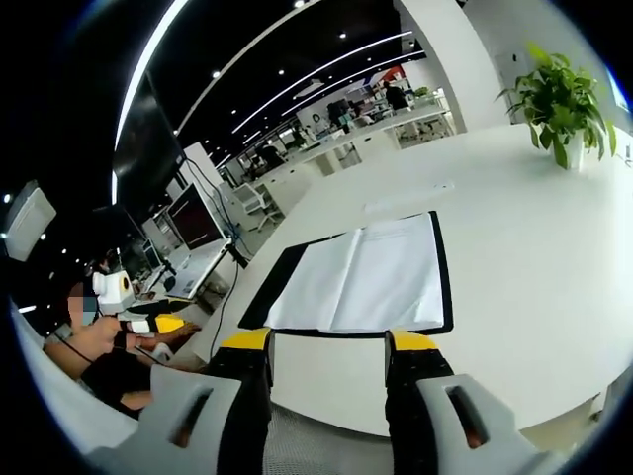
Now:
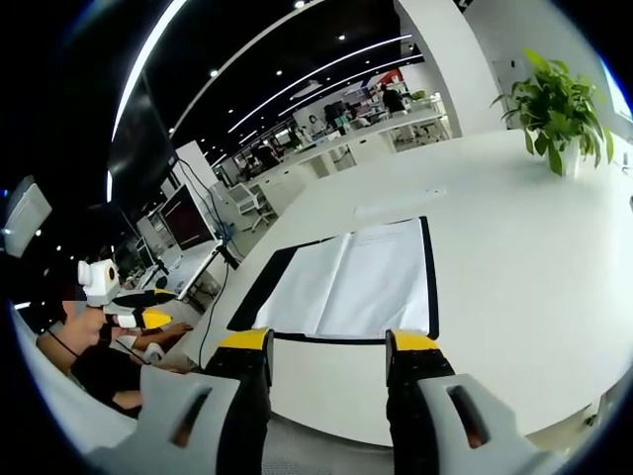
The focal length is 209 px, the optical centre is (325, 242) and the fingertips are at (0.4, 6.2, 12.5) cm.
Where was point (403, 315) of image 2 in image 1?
[417, 308]
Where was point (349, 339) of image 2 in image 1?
[363, 333]
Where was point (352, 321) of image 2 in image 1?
[366, 316]
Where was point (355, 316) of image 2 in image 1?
[369, 311]
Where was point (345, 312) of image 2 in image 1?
[359, 307]
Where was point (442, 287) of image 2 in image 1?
[455, 281]
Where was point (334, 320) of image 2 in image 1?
[348, 315]
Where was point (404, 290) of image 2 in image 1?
[417, 284]
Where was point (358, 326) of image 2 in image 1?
[372, 320]
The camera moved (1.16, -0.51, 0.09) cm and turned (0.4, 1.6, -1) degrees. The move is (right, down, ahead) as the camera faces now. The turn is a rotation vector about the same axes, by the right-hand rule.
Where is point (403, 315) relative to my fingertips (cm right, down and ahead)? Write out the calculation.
Match in image 1: (417, 308)
Lens distortion: small
Corrected for the turn = (417, 308) rotated by (-0.4, -1.6, 1) degrees = (409, 310)
Disparity in x = 409 - 403 = 6 px, too small to triangulate
Depth by eye ≈ 28.0 cm
Right of the camera ≈ 11.4 cm
Down from the camera ≈ 10.9 cm
From the fingertips = (right, down, depth) - fingertips = (11.4, 10.9, 28.0) - (0.4, 6.2, 12.5) = (11.0, 4.7, 15.5) cm
Would the fingertips close on that exact spot? no
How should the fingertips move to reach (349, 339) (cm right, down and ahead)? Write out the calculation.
Match in image 1: (363, 333)
Lens distortion: small
Corrected for the turn = (363, 333) rotated by (-0.4, -1.6, 1) degrees = (356, 335)
Disparity in x = 356 - 349 = 7 px, too small to triangulate
Depth by eye ≈ 30.7 cm
Right of the camera ≈ 3.9 cm
Down from the camera ≈ 15.6 cm
From the fingertips = (right, down, depth) - fingertips = (3.9, 15.6, 30.7) - (0.4, 6.2, 12.5) = (3.5, 9.4, 18.2) cm
Would the fingertips close on that exact spot? no
